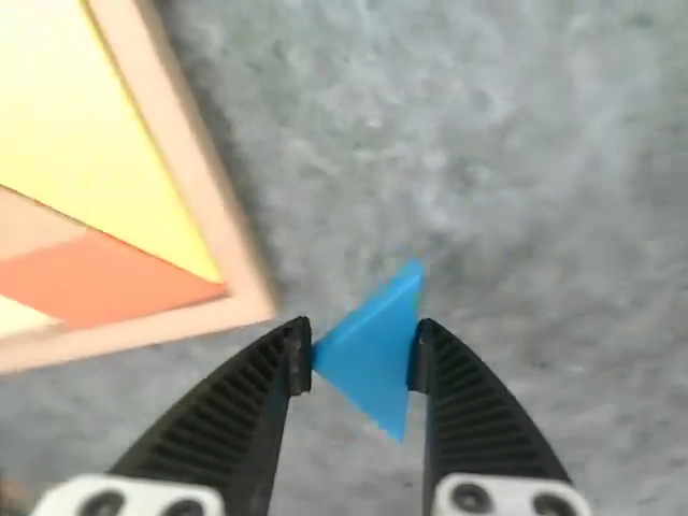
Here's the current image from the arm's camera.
<question>Which of these is closer to the viewer: the spot at (642, 344) or the spot at (497, 459)? Use a full sentence.</question>
<answer>The nearer to the camera, of the spot at (642, 344) and the spot at (497, 459), is the spot at (497, 459).</answer>
<question>Could you check if the spot at (486, 425) is closer to the camera than 150 mm? True or false?</question>
<answer>true</answer>
<question>Estimate the distance between the camera and the spot at (128, 414). Use a full sentence.</question>
<answer>In camera coordinates, the spot at (128, 414) has a depth of 175 mm.</answer>
